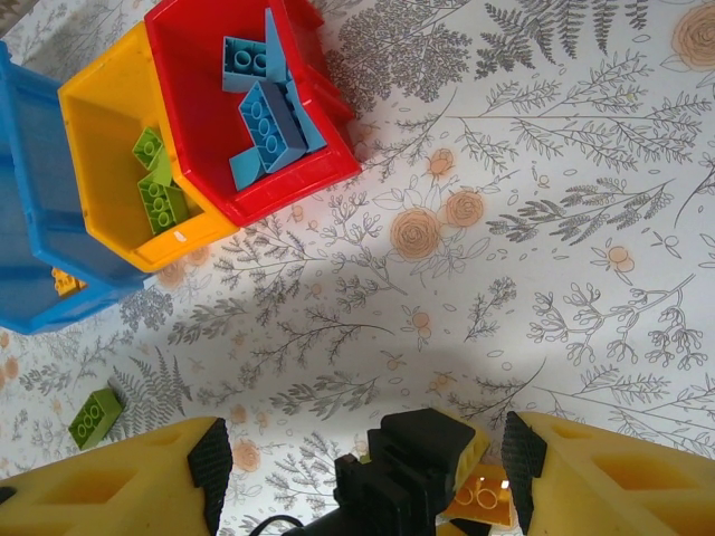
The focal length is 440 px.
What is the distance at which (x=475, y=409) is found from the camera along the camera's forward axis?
31.3cm

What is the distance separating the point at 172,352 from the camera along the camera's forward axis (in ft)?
1.450

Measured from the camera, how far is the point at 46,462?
1.750 ft

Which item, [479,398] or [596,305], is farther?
[479,398]

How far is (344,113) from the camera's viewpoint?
33.3 centimetres

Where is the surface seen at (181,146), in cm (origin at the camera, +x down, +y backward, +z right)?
(-9.2, -32.9, -13.6)

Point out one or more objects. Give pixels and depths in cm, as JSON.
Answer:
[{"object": "green lego", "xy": [96, 417], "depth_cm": 46.0}]

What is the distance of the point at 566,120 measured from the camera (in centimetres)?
28.8

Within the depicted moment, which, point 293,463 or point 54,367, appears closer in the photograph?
point 293,463

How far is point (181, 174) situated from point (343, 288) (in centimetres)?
15.3

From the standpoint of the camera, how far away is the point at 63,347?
0.520m

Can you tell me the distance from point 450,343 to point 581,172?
0.481 feet

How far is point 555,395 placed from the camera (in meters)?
0.291

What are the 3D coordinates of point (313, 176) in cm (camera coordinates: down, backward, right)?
(-6.8, -32.8, -3.6)

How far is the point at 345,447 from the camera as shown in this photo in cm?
35.8

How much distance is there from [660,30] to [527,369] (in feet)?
0.753

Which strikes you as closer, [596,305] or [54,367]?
[596,305]

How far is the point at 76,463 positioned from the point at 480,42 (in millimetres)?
338
